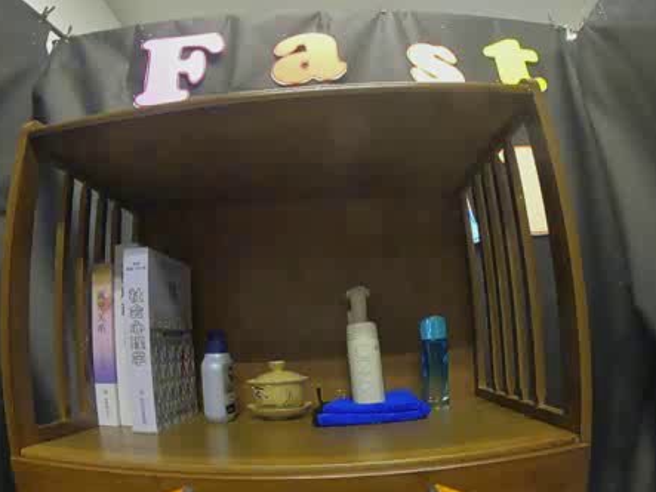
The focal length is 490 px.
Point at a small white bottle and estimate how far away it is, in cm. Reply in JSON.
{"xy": [362, 331], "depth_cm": 65.6}
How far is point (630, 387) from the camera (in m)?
1.164
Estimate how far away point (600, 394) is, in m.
1.229
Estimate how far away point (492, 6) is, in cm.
188.3
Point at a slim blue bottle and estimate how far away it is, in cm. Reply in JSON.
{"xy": [434, 338], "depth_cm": 63.1}
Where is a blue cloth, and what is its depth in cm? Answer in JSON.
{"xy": [400, 408], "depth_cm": 56.2}
